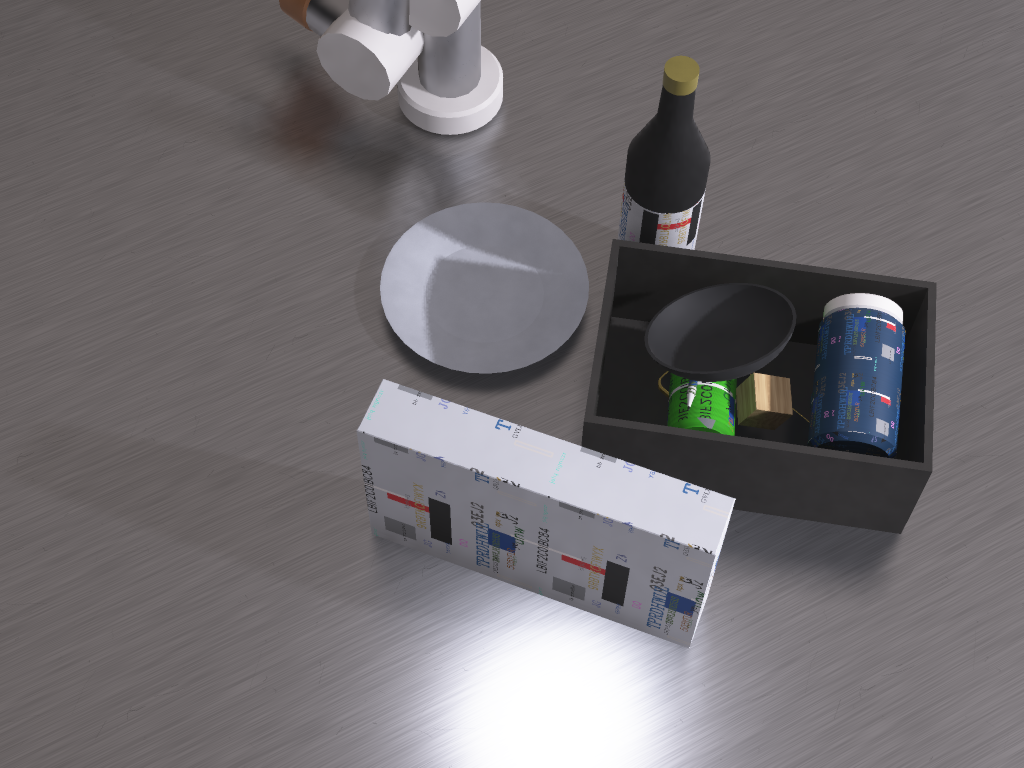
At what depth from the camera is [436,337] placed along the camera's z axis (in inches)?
60.49

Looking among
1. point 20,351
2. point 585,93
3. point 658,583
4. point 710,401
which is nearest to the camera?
point 658,583

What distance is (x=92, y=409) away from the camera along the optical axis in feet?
4.923

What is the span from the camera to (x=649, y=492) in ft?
4.085

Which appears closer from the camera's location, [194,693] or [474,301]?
[194,693]

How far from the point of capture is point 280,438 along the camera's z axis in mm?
1486

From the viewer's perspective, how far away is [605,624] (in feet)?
4.563

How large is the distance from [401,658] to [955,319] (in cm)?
64.9

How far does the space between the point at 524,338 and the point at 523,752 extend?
41.4 cm

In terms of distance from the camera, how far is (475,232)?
1.605 m

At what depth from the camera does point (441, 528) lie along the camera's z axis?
53.80 inches

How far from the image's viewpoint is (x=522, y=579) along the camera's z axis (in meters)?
1.391

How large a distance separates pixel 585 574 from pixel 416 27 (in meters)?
0.592

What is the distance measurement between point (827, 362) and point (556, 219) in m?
0.362

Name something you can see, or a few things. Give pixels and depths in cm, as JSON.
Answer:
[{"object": "plate", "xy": [484, 287], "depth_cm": 157.5}, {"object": "box", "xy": [541, 512], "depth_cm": 126.9}]

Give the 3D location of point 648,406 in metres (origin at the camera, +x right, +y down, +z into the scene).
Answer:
(0.131, 0.022, 1.506)

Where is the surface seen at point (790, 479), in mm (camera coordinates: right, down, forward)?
(246, 84, 1388)

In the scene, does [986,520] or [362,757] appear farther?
[986,520]
